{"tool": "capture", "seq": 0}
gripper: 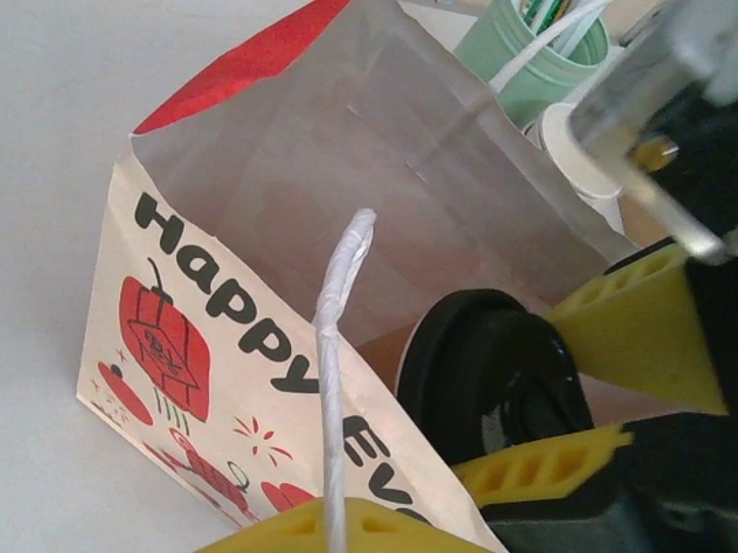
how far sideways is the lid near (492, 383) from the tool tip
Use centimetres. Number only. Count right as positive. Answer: 4.5
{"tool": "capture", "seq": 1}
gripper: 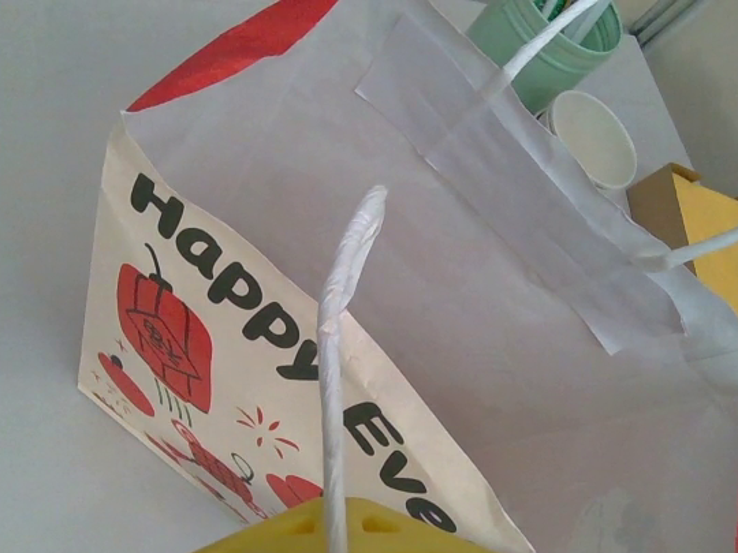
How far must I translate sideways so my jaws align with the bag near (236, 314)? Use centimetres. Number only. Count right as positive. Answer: -2.6
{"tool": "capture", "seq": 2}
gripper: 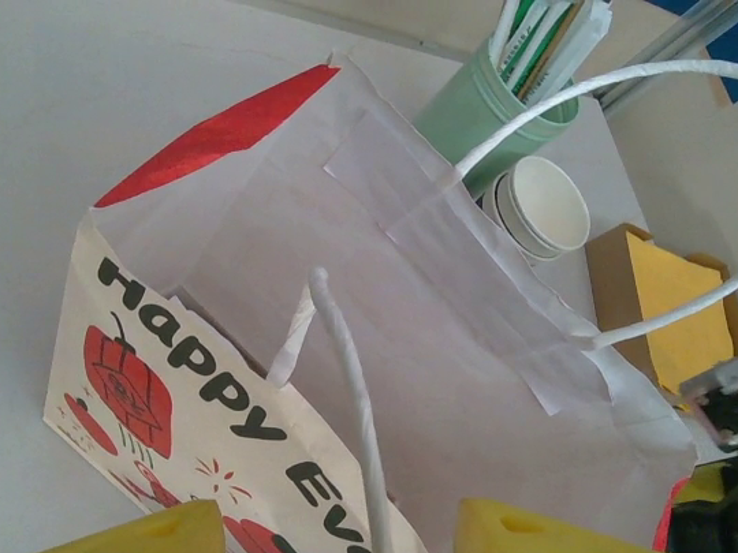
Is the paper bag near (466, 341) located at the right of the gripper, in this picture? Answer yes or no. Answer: yes
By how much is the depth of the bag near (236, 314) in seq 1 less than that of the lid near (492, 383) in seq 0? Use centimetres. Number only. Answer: 2.2
